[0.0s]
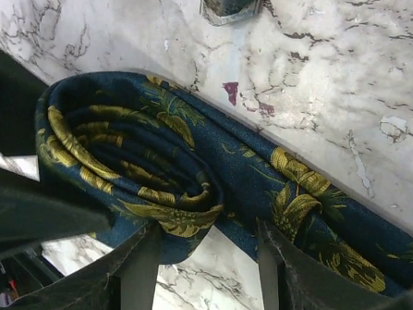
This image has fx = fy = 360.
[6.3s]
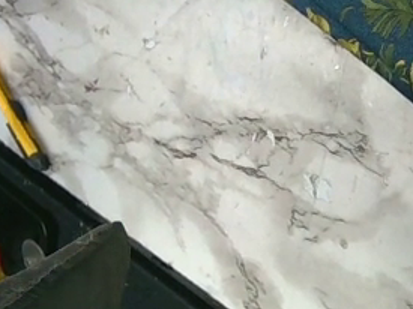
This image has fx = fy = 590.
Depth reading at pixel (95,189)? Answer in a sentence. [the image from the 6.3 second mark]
The z-distance from the camera to pixel (95,189) is 35.9 cm.
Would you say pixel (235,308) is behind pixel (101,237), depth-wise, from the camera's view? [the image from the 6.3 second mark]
Yes
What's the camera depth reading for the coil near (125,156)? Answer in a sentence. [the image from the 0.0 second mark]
The coil near (125,156) is at a depth of 15.6 cm.
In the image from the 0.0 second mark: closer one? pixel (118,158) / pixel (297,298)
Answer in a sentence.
Of pixel (118,158) and pixel (297,298), the camera is closer to pixel (297,298).
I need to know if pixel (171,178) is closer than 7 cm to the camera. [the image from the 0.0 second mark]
No
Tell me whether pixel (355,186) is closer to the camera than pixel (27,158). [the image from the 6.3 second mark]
Yes
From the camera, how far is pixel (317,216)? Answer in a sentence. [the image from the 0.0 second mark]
Looking through the camera, pixel (317,216) is about 12.1 cm away.
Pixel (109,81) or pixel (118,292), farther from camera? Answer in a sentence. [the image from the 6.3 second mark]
Checking pixel (109,81) against pixel (118,292), the farther from the camera turns out to be pixel (109,81).
